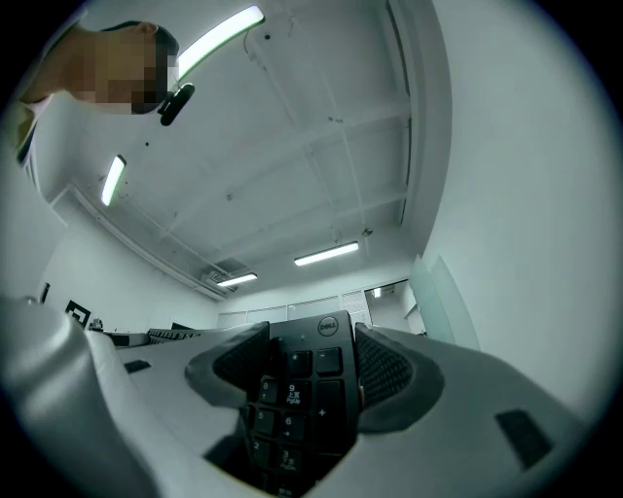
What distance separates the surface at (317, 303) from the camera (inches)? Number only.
114.2
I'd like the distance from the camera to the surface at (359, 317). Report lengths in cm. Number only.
245.8
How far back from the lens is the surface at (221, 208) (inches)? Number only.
96.2
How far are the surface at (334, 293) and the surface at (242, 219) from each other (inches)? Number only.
93.5
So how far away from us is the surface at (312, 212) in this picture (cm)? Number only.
282.3
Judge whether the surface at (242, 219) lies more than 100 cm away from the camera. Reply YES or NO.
YES
